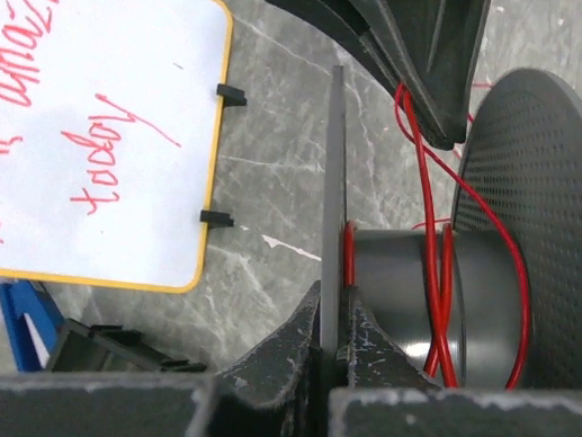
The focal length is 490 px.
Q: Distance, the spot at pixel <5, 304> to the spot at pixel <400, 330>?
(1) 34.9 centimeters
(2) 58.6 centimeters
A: (2) 58.6 centimeters
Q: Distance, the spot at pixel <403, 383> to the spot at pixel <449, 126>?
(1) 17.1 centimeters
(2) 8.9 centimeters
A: (1) 17.1 centimeters
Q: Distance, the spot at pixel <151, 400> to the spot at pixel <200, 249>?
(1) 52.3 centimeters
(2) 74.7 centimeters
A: (1) 52.3 centimeters
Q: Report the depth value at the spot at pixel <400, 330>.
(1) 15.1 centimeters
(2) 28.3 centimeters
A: (1) 15.1 centimeters
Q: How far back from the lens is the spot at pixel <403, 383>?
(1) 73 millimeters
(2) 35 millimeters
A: (1) 73 millimeters
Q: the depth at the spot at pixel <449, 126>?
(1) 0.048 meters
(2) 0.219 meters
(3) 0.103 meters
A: (2) 0.219 meters
